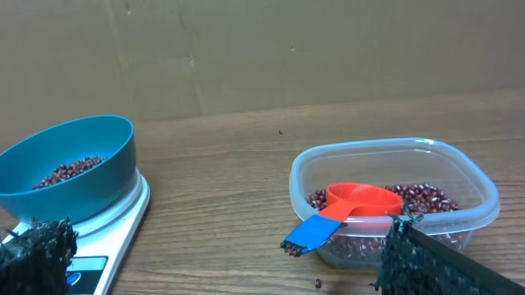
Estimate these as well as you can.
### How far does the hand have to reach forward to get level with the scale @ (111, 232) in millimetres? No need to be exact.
~192 mm

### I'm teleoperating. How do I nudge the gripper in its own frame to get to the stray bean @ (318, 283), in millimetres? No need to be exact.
right by 75 mm, down by 173 mm, forward by 122 mm

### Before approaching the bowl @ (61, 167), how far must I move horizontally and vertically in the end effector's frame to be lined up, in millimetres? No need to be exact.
left by 232 mm, down by 165 mm

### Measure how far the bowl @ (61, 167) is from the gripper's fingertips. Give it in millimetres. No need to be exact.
~409 mm

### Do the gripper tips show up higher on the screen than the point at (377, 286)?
yes

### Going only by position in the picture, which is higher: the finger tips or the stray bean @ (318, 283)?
the finger tips

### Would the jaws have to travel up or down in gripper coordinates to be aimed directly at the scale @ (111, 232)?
down

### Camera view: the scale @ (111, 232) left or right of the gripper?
left

